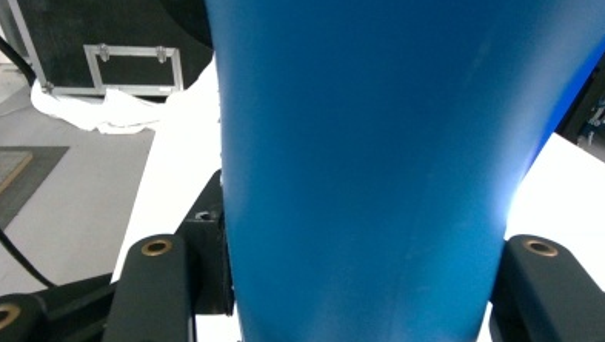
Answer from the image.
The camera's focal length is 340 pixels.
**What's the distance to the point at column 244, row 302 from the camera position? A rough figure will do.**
3 inches

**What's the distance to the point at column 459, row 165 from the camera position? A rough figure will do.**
2 inches

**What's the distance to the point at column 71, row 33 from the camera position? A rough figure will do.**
61 inches

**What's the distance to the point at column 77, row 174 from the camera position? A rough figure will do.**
53 inches

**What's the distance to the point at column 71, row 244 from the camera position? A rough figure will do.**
42 inches

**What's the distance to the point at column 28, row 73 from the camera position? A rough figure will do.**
67 inches

